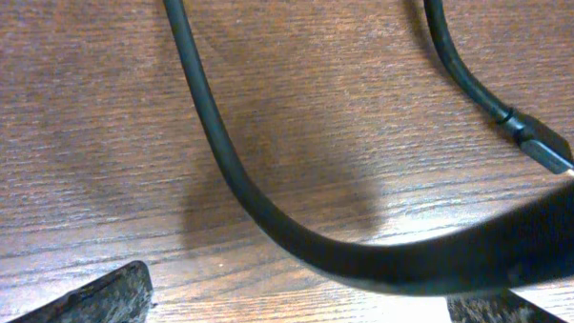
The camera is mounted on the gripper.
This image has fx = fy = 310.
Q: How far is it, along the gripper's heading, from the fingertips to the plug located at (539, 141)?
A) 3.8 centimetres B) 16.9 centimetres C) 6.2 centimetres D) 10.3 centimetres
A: A)
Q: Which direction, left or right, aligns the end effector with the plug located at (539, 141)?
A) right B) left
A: A)
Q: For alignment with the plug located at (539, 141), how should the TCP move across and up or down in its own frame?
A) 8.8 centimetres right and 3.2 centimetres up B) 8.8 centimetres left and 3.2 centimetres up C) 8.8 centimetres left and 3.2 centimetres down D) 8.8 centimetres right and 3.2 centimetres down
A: A)
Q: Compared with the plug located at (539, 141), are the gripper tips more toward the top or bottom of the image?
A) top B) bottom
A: B)
